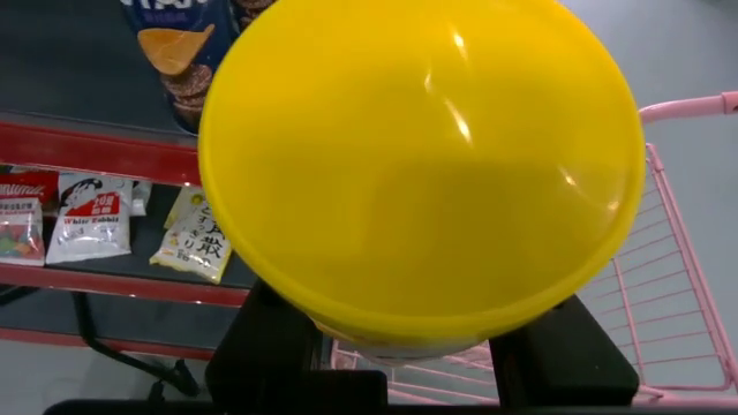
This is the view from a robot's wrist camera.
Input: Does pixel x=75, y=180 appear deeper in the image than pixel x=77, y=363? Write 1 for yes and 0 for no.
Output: 0
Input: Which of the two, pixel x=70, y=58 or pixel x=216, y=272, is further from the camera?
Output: pixel x=216, y=272
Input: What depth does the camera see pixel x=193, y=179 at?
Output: approximately 34 cm
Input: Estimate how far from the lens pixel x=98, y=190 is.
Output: approximately 70 cm
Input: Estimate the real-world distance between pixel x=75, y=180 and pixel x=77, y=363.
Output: approximately 65 cm
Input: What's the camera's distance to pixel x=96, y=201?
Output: approximately 69 cm
